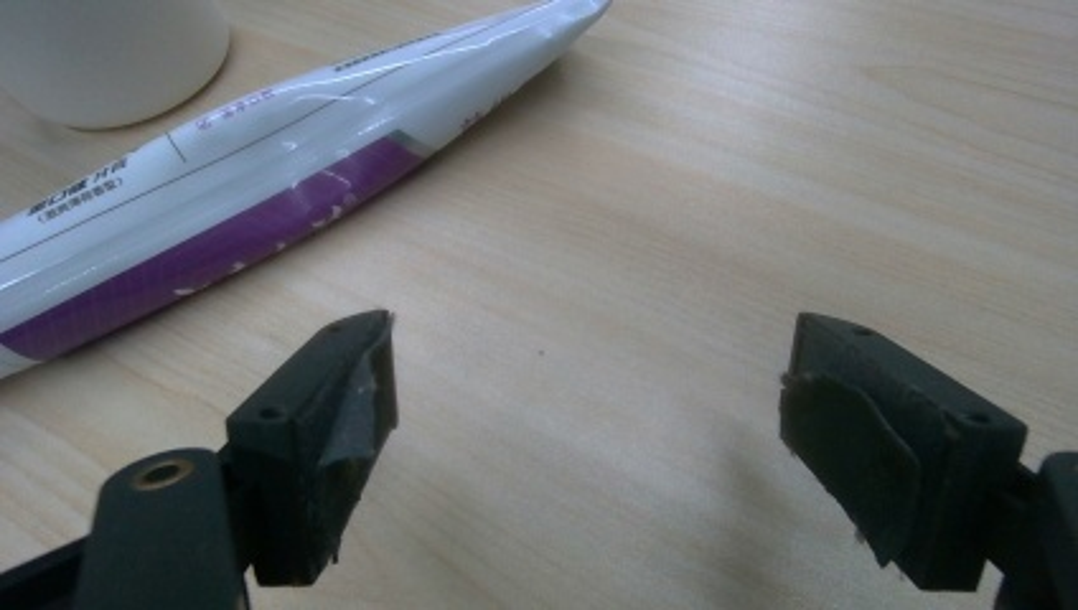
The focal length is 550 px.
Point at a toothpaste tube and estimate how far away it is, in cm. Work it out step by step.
Location: (270, 166)
Edge pixels: (259, 91), (322, 225)
Apparent span = sqrt((322 - 259)^2 + (225 - 91)^2) = 148 px
True span ≈ 3.5 cm
Depth = focal length * true span / apparent span = 550 * 3.5 / 148 = 13.0 cm
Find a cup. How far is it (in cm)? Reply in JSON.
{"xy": [105, 59], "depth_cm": 16.2}
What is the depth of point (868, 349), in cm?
7.6
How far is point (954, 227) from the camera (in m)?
0.142
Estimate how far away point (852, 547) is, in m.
0.107
